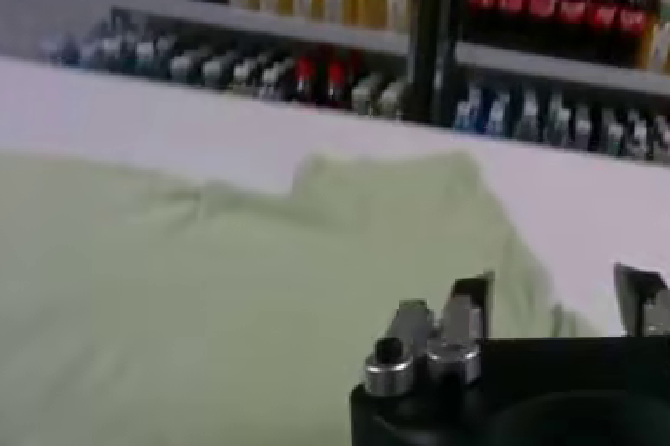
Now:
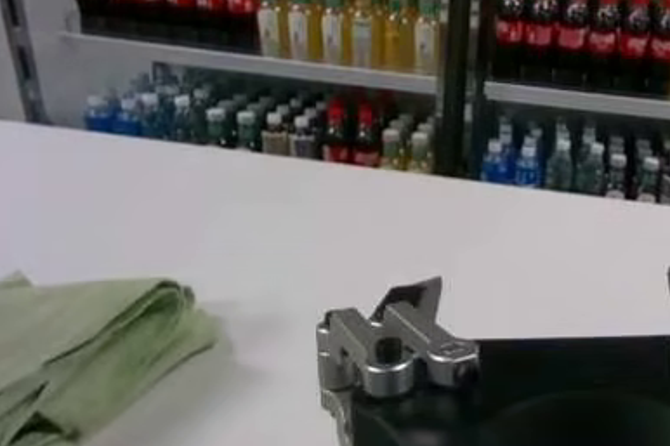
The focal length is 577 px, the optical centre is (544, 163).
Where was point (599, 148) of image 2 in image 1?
[566, 115]
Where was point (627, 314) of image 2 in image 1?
[584, 252]
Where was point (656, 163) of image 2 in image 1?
[620, 132]
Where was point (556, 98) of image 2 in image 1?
[525, 64]
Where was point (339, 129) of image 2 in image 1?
[308, 85]
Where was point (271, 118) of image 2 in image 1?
[238, 71]
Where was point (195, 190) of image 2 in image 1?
[175, 128]
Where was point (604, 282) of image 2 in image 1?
[565, 224]
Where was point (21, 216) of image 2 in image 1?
[3, 143]
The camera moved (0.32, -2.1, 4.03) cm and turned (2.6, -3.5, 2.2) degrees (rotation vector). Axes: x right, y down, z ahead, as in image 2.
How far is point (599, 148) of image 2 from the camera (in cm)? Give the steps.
Same point in image 1: (566, 115)
Lens distortion: small
Corrected for the turn = (566, 115) rotated by (-2.6, 3.5, -2.2) degrees = (600, 140)
Shift in y = 140 - 148 = -8 px, too small to triangulate
Depth by eye ≈ 137.0 cm
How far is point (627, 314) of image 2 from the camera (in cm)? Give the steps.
Same point in image 1: (584, 252)
Lens distortion: small
Corrected for the turn = (584, 252) rotated by (-2.6, 3.5, -2.2) degrees = (624, 277)
Shift in y = 277 - 314 = -37 px
Pixels from centre = 277 - 163 = 114 px
Depth = (focal length · move down - pixels from centre · move ahead) / shift = (577 · (-2.1) - 114 · 4.03) / (-37) = (-1211.7 - 459.42) / (-37) = -1671.12 / (-37) = 45.2 cm
